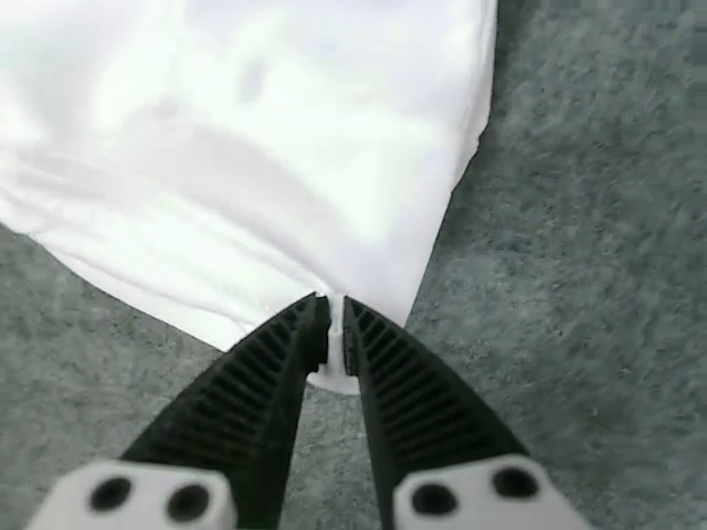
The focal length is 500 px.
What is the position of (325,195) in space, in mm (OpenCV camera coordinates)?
(-7, -19, 156)

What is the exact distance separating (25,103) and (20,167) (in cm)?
2.0

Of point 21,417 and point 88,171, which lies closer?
point 88,171

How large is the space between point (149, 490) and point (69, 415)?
160 millimetres

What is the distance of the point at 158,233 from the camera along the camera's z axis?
0.543ft

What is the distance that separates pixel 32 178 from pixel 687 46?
202 mm

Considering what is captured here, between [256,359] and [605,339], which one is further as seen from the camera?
[605,339]

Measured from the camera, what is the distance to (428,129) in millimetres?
147

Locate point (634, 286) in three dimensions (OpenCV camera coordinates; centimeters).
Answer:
(9.9, 1.0, 17.4)

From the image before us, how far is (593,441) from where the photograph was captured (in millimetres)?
202

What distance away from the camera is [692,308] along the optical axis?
178 mm

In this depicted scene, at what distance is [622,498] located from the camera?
21.4cm

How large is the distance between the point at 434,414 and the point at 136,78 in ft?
0.416

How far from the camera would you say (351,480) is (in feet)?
0.703

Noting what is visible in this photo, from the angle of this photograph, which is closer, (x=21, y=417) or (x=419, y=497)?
(x=419, y=497)

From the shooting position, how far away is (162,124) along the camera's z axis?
0.506 ft

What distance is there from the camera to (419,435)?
0.089 m
